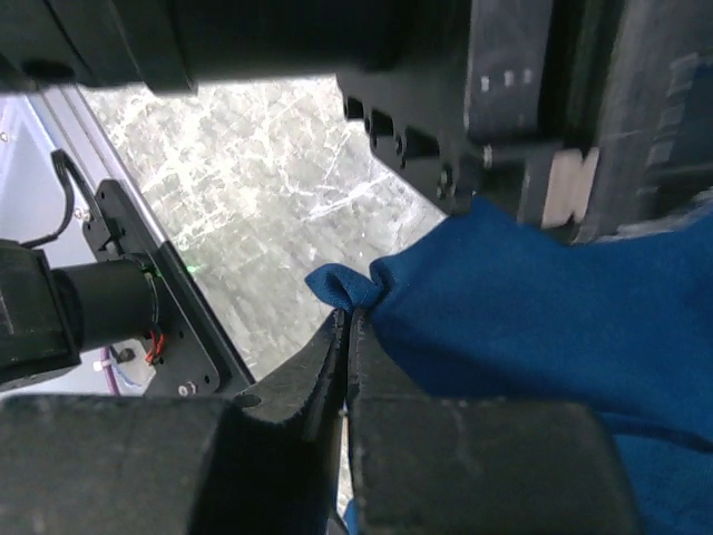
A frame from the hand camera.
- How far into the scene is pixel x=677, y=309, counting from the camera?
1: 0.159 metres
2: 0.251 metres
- 1
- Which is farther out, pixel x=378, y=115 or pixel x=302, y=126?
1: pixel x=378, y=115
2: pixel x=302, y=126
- 2
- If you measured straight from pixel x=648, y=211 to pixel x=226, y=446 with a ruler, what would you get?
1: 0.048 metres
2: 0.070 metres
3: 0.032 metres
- 2
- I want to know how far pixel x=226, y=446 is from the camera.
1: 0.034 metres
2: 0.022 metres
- 1
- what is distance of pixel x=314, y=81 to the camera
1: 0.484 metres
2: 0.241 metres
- 2
